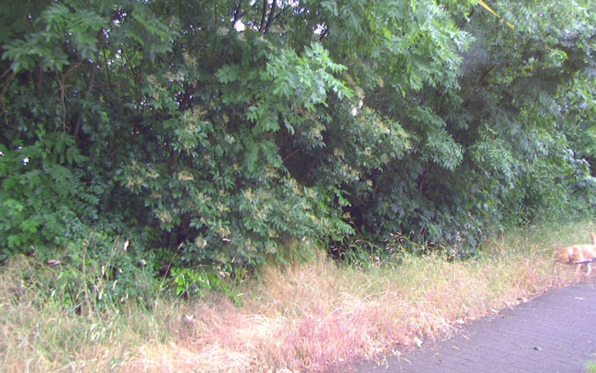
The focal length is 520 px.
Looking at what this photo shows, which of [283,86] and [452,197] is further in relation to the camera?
[452,197]

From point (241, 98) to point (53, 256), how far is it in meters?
2.01

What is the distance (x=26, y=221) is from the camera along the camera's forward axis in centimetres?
399

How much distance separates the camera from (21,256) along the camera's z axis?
4012 mm

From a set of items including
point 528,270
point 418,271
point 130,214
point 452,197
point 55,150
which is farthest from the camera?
point 452,197

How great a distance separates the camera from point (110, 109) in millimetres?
4559

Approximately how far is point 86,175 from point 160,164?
70 cm

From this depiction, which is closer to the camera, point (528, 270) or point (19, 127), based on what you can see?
point (19, 127)

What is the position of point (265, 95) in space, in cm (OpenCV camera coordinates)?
(-26, -67, 399)

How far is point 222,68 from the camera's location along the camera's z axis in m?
4.36

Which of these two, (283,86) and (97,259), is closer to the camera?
(283,86)

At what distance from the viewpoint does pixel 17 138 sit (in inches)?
164

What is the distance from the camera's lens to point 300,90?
3.78 m

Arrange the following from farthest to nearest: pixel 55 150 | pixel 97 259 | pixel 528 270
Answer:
pixel 528 270 > pixel 55 150 > pixel 97 259

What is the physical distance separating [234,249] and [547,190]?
9.76 metres

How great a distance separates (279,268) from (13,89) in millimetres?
3298

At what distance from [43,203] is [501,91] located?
22.8 ft

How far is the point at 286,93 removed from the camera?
12.4ft

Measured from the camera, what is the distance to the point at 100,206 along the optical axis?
4.77 metres

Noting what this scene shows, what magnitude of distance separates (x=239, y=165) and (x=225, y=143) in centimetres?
34

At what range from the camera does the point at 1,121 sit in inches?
174

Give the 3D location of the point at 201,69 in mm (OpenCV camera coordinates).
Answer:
(-873, -1007, 4601)

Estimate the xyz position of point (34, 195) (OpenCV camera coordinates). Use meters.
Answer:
(-2.20, 0.07, 4.13)
